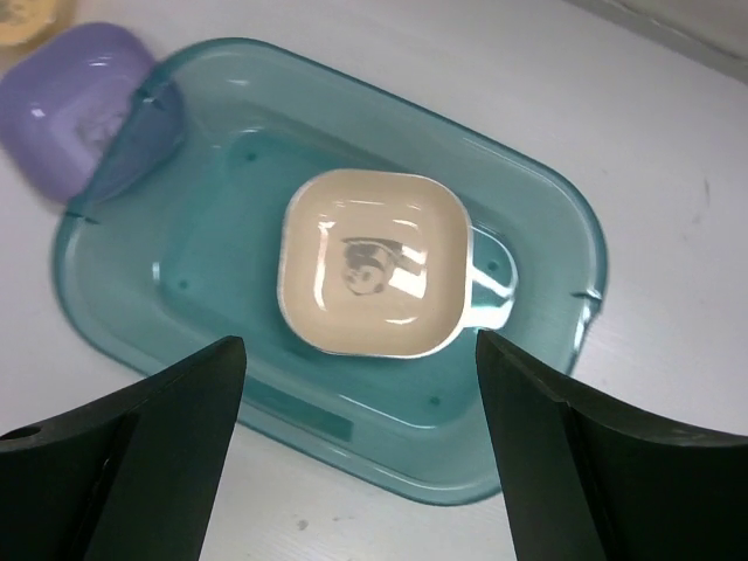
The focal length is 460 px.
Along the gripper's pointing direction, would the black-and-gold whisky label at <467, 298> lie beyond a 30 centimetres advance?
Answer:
not in the image
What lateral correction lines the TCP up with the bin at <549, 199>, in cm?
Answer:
right by 13.3
